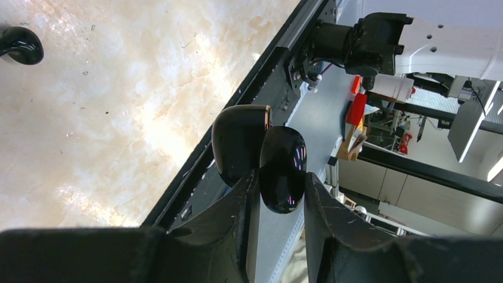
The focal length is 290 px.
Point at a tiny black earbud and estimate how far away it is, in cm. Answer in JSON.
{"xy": [284, 151], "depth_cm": 12.7}
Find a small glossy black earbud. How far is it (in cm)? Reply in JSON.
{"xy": [17, 44], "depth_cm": 13.9}
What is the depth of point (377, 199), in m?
4.40
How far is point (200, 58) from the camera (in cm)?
27.2
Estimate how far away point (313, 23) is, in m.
0.47
